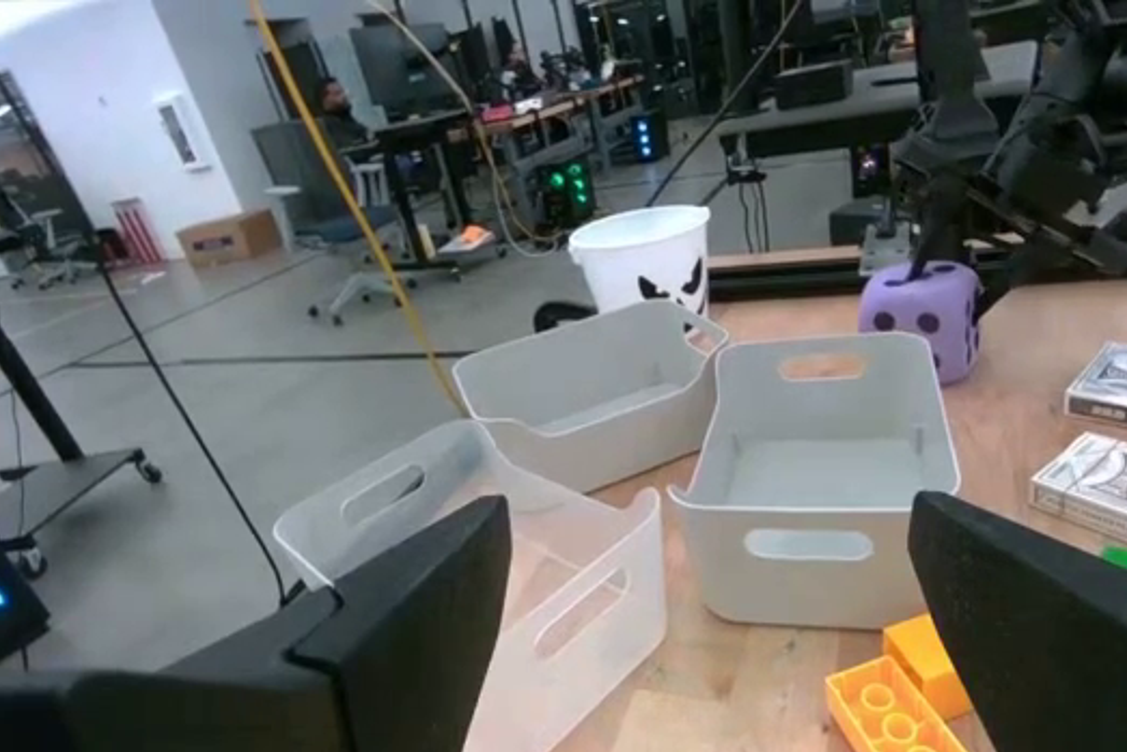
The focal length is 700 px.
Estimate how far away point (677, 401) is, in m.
0.49
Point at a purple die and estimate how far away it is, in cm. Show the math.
Position in the image: (923, 304)
Endpoints: (860, 322), (972, 322)
Size in pixels = 972 - 860 = 112 px
Real size ~ 8.1 cm
Depth = focal length * real size / size in pixels = 700 * 8.1 / 112 = 50.6 cm
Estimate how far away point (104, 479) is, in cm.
270.2
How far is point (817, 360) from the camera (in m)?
0.53
